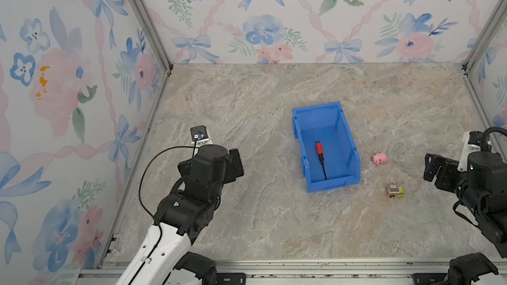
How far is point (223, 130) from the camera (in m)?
1.04
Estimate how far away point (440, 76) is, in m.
1.19
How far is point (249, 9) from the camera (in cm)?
107.3
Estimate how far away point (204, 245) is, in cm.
82.1
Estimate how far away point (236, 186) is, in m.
0.92
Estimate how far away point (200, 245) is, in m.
0.82
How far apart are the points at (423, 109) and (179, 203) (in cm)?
85.5
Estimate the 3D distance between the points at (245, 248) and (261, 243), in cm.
4.4
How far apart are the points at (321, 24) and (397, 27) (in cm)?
27.1
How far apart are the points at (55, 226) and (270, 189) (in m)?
0.51
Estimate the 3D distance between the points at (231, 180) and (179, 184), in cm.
14.7
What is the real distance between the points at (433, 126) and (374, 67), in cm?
31.5
